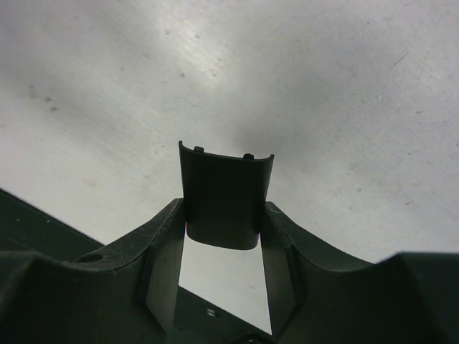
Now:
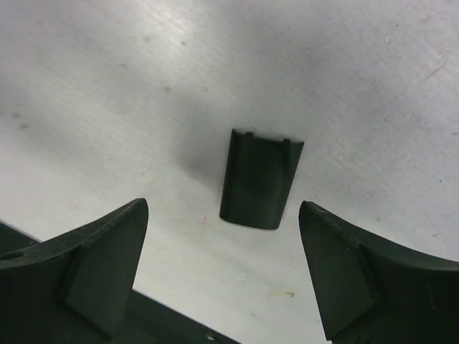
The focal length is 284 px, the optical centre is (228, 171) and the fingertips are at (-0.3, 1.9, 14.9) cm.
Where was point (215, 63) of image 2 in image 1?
[222, 53]
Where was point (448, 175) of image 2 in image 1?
[415, 149]
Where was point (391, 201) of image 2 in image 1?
[370, 173]
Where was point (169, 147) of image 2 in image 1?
[181, 126]
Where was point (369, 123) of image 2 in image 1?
[349, 104]
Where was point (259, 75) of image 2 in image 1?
[259, 63]
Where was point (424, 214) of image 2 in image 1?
[398, 184]
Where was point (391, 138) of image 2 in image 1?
[368, 116]
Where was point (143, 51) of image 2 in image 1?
[163, 42]
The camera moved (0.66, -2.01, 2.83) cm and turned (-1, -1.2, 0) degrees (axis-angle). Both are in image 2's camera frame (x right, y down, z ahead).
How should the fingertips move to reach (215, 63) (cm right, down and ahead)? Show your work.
Same point in image 1: (222, 53)
Lens distortion: small
With the camera's turn undone = (222, 53) rotated by (1, 1.2, 0) degrees = (228, 47)
Disparity in y = 47 - 63 = -16 px
Pixels from centre = 47 - 171 = -124 px
Depth = (focal length * move down - pixels from centre * move ahead) / disparity = (284 * (-2.01) - (-124) * 2.83) / (-16) = (-570.84 - (-350.92)) / (-16) = -219.92 / (-16) = 13.7 cm
Right of the camera = (x - centre x) * depth / focal length = (215 - 228) * 13.7 / 284 = -0.6 cm
Down from the camera = (y - centre y) * depth / focal length = (63 - 171) * 13.7 / 284 = -5.2 cm
Offset = (right, down, depth) - fingertips = (-0.6, -5.2, 13.7) - (-0.3, 1.9, 14.9) = (-0.3, -7.1, -1.2) cm
Between the fingers? no
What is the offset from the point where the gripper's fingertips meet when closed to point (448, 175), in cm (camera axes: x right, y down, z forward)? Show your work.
Same point in image 1: (415, 149)
Lens distortion: small
With the camera's turn undone = (415, 149) rotated by (1, 1.2, 0) degrees = (424, 144)
Disparity in y = 144 - 175 = -31 px
Pixels from centre = 144 - 171 = -27 px
Depth = (focal length * move down - pixels from centre * move ahead) / disparity = (284 * (-2.01) - (-27) * 2.83) / (-31) = (-570.84 - (-76.41)) / (-31) = -494.43 / (-31) = 15.9 cm
Right of the camera: about 12.5 cm
Down from the camera: about 0.3 cm
Offset = (right, down, depth) - fingertips = (12.5, 0.3, 15.9) - (-0.3, 1.9, 14.9) = (12.8, -1.6, 1.0) cm
Between the fingers? no
